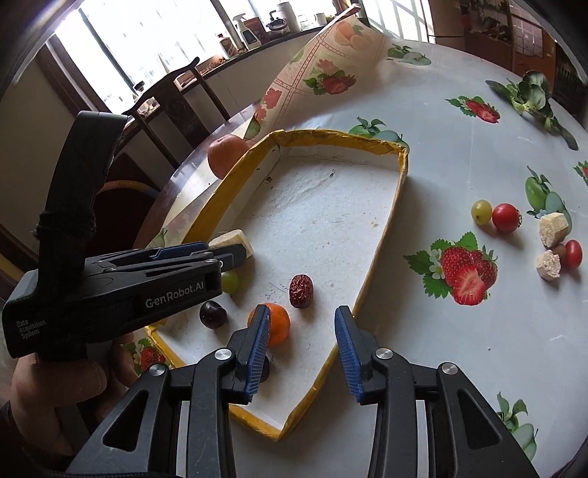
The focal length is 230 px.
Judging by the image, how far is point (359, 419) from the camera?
134 mm

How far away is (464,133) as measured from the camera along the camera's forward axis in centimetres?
21.0

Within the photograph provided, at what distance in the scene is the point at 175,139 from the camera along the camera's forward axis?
915mm

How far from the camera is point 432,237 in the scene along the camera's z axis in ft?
0.62

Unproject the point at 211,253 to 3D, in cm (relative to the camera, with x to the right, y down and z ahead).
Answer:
(-5.6, 0.1, 13.7)

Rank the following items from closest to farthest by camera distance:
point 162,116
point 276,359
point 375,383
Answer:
point 375,383, point 276,359, point 162,116

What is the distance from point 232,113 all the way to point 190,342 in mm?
1239

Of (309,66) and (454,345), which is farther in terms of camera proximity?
(309,66)

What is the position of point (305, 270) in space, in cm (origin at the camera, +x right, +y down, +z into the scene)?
(0.6, 1.6, 21.4)

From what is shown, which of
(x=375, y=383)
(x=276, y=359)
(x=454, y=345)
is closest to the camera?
(x=375, y=383)

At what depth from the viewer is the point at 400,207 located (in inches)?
8.50

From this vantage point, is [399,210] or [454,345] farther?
[399,210]

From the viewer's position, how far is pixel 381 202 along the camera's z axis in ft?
0.73

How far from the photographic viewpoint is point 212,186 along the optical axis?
347mm

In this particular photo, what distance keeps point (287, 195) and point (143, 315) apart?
225 millimetres

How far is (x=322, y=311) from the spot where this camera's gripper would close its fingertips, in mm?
64

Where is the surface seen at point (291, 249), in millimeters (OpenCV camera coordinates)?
(-9, -4, 232)

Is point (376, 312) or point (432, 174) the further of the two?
point (432, 174)

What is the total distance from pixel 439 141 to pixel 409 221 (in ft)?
0.43

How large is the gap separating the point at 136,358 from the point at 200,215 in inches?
8.60

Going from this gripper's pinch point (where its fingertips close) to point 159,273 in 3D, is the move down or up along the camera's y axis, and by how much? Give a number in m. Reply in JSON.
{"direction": "up", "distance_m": 0.027}

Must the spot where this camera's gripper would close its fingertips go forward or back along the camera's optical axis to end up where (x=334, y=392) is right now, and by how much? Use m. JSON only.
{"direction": "forward", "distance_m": 0.023}

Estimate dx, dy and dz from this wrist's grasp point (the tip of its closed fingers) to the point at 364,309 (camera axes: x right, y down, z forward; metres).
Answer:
(0.053, 0.011, 0.051)

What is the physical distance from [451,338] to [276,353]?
148 mm

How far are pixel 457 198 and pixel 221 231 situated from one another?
27.7 centimetres

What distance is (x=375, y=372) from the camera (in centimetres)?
7.2

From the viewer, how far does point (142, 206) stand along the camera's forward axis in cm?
102.1
